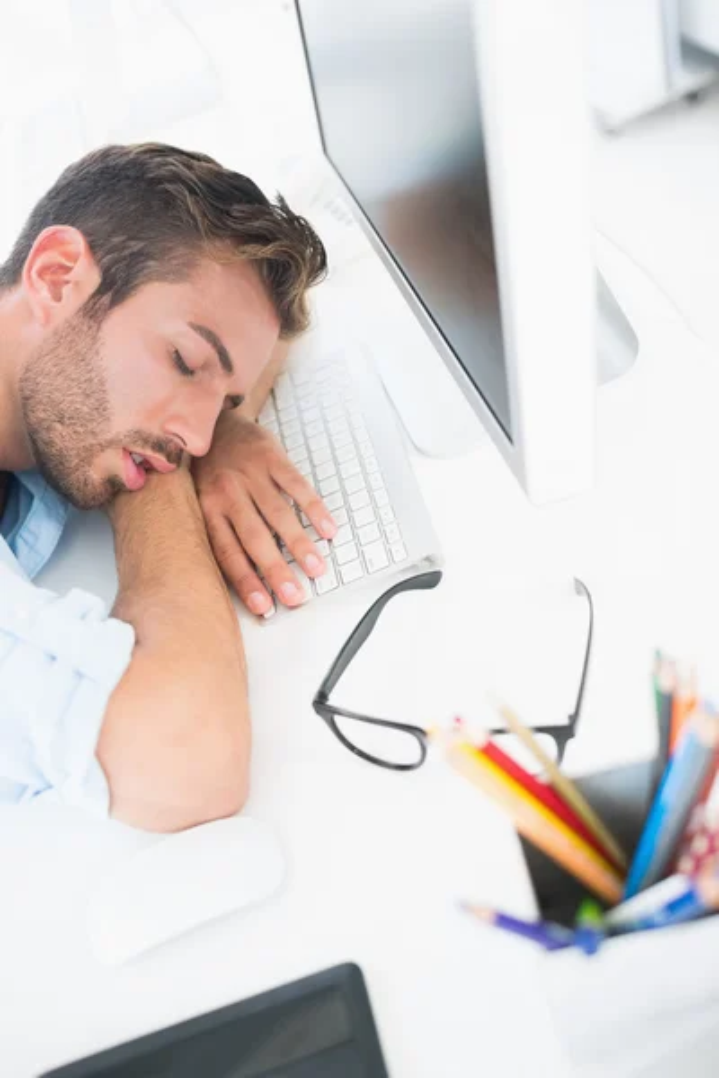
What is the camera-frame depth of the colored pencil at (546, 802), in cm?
37.3
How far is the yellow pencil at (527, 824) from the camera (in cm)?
36.0
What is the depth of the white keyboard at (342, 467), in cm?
74.9
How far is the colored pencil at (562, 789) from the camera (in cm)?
37.3
